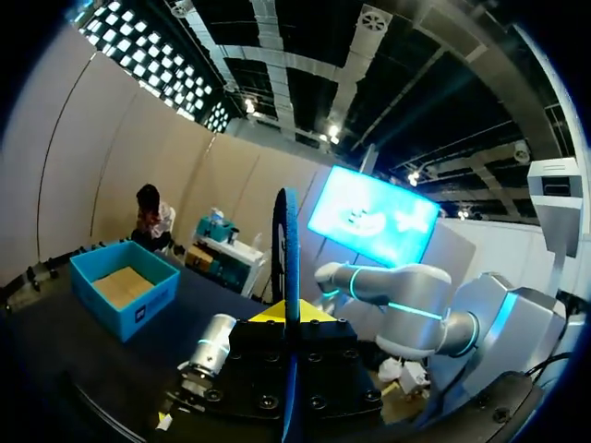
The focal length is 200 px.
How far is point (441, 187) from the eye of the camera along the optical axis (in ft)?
20.123

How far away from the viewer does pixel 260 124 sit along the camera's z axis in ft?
25.975

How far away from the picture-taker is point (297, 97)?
227.42 inches

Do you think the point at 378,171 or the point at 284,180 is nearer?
the point at 284,180

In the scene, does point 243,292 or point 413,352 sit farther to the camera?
point 243,292

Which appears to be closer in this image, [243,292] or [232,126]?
[243,292]

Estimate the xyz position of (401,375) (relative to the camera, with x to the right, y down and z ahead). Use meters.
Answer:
(1.229, 1.711, 1.485)

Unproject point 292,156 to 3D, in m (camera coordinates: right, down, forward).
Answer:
(-0.021, -0.857, 2.305)

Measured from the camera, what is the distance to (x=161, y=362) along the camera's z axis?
36.4 centimetres

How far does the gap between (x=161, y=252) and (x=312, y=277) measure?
65.49 inches

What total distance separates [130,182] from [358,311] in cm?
313.2

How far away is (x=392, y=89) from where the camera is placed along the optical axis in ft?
12.282

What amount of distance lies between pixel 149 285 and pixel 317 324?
87.6cm

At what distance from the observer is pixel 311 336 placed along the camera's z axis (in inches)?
3.08

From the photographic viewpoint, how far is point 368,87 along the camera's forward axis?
13.398ft

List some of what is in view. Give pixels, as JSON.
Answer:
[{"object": "insole", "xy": [286, 268]}, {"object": "teal box", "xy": [126, 288]}]

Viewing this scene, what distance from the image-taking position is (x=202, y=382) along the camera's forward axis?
0.305 meters

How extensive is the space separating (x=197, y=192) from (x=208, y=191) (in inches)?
7.80
